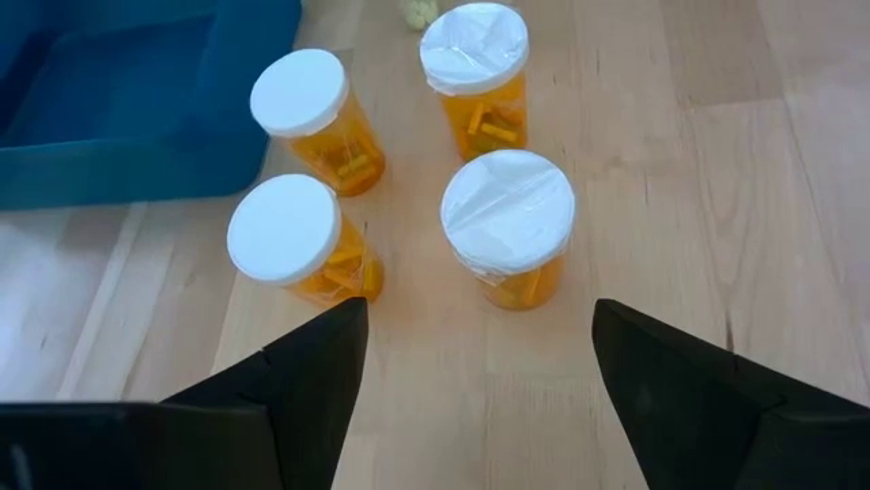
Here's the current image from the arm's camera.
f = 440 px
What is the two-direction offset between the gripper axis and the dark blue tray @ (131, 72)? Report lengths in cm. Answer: Left 25.3 centimeters / up 6.9 centimeters.
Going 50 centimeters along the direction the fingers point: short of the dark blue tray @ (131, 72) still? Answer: No.
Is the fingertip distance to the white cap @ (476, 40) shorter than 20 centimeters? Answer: Yes.
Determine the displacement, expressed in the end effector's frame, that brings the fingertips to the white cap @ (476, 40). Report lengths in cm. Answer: Right 0.5 centimeters / up 7.5 centimeters / forward 10.5 centimeters.
